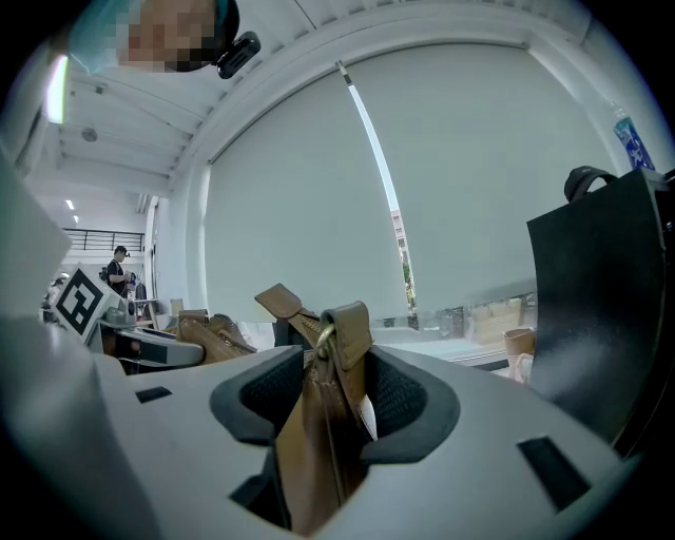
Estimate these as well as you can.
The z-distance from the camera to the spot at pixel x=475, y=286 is 20.4 in.
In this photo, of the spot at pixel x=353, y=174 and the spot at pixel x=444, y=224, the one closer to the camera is the spot at pixel x=444, y=224.
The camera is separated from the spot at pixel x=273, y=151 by 38.5 in.
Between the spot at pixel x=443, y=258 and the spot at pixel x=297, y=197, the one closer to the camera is the spot at pixel x=443, y=258.
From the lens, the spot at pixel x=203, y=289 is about 50.5 in away.
